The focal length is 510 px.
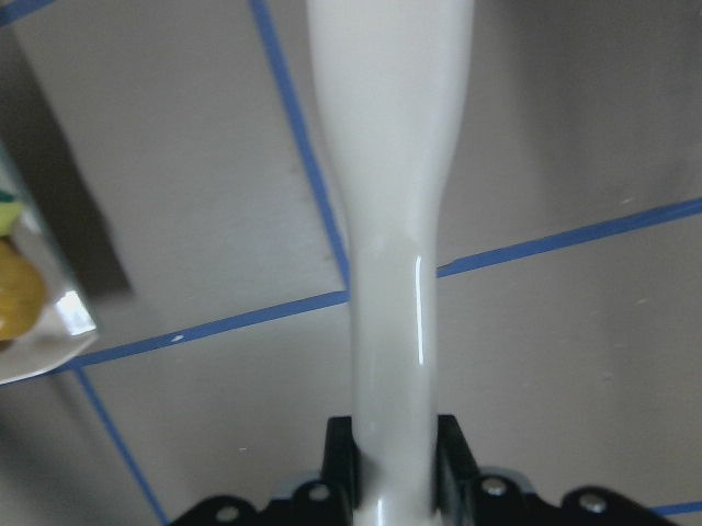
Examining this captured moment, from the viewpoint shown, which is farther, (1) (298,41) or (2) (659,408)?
(2) (659,408)

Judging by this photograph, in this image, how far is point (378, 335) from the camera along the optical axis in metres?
0.14

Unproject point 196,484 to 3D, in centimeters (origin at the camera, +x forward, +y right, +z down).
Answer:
(43.3, -13.2, 18.7)

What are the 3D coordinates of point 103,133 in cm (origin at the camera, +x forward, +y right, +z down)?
(32.6, -16.0, -8.5)

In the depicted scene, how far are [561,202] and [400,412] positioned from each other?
22.3cm

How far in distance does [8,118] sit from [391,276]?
32.0cm

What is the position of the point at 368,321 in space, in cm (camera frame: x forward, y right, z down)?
(13.7, 0.4, 1.5)

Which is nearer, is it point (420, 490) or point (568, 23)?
point (420, 490)

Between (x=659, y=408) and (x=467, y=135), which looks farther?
(x=659, y=408)

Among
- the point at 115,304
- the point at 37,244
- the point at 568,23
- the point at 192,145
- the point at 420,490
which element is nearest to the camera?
the point at 420,490

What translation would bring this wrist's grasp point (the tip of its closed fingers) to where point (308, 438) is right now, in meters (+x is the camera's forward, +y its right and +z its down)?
(0.240, -0.047, 0.079)

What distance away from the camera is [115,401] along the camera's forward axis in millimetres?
408

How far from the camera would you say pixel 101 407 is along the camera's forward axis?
0.41m

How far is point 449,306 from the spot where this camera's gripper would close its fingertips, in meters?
0.20

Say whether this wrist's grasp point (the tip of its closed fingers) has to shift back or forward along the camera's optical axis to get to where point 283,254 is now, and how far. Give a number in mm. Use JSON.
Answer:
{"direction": "forward", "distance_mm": 184}

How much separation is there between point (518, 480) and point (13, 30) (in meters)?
0.36

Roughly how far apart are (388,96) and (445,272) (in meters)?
0.22

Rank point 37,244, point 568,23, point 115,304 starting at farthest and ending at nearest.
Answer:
point 115,304 > point 37,244 > point 568,23

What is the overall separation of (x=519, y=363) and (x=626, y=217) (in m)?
0.12

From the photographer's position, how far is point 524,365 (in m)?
0.36

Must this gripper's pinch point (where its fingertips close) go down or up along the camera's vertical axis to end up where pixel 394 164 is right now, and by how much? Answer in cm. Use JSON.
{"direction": "up", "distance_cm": 8.3}

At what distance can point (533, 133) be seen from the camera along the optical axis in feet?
0.98

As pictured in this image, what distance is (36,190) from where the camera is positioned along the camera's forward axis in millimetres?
346

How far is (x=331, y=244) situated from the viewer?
13.30 inches

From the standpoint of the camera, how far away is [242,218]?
33.8 centimetres

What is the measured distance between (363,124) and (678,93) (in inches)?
9.57

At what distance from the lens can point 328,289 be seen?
0.35 m
